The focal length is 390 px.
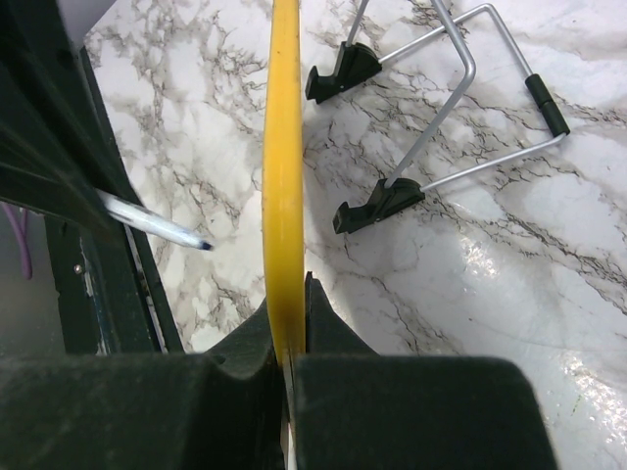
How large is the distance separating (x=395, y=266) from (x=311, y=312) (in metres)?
0.207

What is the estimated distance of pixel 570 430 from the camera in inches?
8.92

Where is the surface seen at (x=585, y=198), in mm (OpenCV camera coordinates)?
(181, -26, 256)

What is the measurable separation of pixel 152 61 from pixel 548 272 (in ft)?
1.830

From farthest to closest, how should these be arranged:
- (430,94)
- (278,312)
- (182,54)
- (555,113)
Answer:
(182,54), (430,94), (555,113), (278,312)

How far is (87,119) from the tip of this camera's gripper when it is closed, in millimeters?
123

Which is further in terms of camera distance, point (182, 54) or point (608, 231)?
point (182, 54)

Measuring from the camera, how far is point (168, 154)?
1.540 ft

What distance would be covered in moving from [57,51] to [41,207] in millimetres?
73

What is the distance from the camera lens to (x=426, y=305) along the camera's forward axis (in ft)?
0.929

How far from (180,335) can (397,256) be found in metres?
0.229

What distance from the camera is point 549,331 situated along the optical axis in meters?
0.245

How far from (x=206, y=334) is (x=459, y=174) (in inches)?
10.54

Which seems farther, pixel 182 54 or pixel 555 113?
pixel 182 54

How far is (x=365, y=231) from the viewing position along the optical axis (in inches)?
12.66

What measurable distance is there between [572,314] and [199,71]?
47.5cm

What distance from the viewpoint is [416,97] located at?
33.5cm

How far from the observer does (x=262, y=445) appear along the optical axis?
0.210ft

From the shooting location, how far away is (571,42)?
287 mm

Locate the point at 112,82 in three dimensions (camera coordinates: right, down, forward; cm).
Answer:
(-31.1, -23.5, 58.1)

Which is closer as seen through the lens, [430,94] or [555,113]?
[555,113]

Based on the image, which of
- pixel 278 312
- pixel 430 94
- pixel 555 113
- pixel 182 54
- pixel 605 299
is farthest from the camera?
pixel 182 54

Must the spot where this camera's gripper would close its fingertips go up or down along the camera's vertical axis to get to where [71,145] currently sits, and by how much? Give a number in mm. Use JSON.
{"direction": "up", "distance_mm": 61}

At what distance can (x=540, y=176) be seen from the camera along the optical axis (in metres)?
0.272

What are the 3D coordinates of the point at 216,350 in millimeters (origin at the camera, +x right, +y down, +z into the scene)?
(-21, 24, 82)

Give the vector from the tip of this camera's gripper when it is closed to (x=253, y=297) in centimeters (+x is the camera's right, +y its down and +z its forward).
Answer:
(-5.2, 3.6, 20.6)

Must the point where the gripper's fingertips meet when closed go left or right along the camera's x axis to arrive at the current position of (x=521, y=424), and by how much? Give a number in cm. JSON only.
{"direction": "right", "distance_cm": 2.2}
